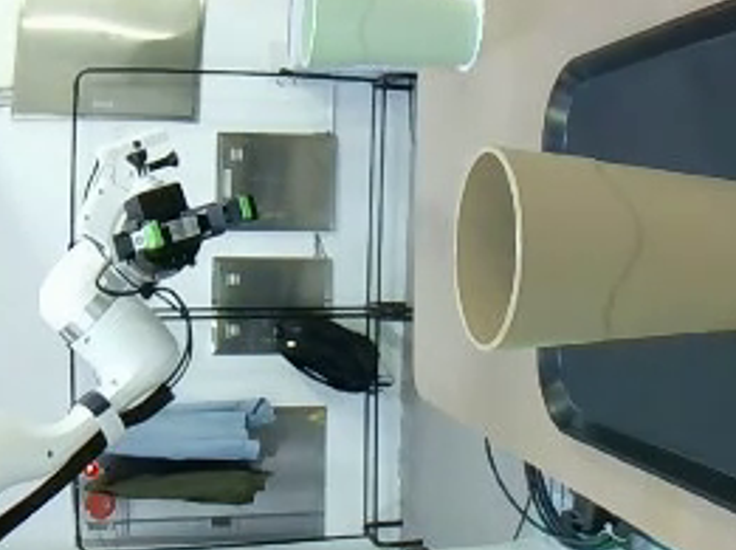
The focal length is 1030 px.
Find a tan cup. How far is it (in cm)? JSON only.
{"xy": [579, 249], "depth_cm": 39.7}
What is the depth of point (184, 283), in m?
4.004
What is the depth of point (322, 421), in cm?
416.2
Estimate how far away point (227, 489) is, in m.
3.824
